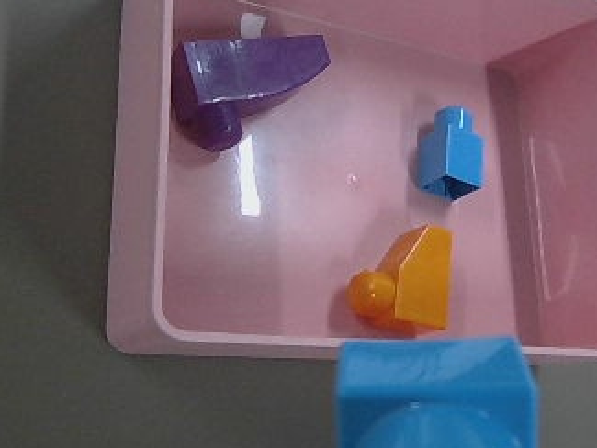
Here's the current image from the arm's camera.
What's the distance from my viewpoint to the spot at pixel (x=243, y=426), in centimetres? 47.0 centimetres.
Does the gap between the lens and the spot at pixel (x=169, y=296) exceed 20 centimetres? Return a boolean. True
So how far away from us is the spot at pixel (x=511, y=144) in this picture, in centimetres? The depth is 62.3 centimetres.
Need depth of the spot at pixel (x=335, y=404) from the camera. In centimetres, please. 50.0 centimetres or so.
